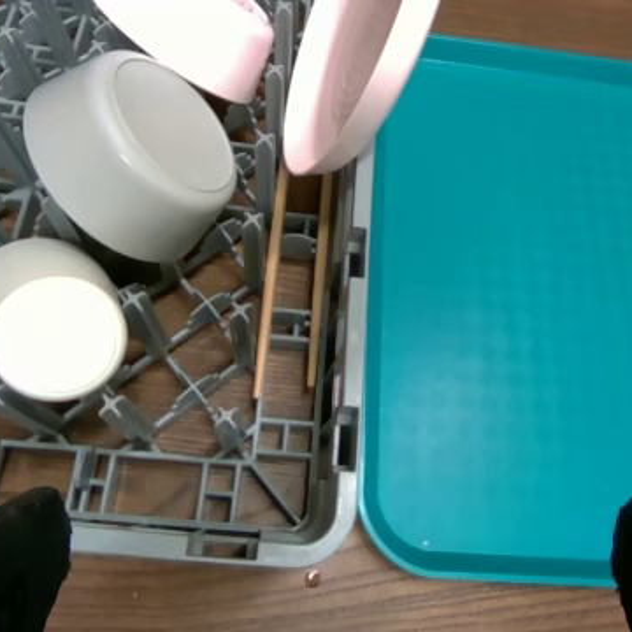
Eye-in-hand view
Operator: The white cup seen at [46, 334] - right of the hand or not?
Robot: No.
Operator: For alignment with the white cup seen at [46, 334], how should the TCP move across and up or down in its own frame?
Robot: Left by 12.7 cm, down by 4.1 cm.
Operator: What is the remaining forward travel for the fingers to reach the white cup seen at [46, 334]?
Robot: About 14.4 cm.
